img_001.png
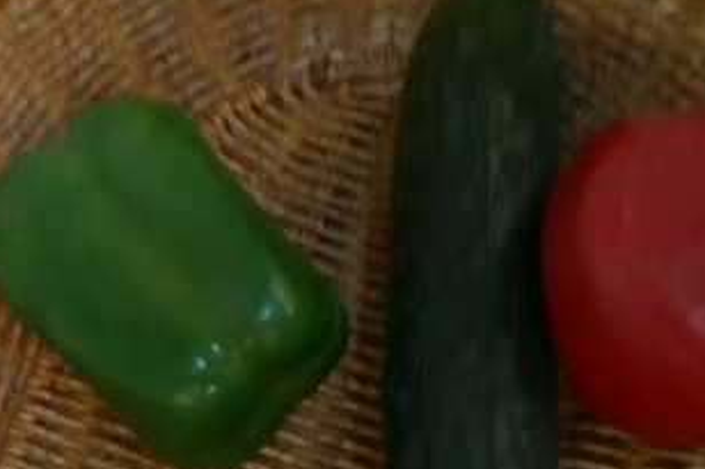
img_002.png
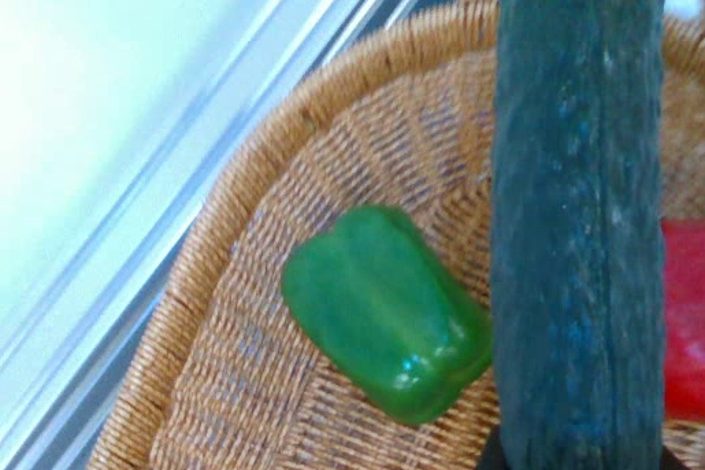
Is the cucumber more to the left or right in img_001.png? right
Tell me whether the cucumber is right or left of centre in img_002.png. right
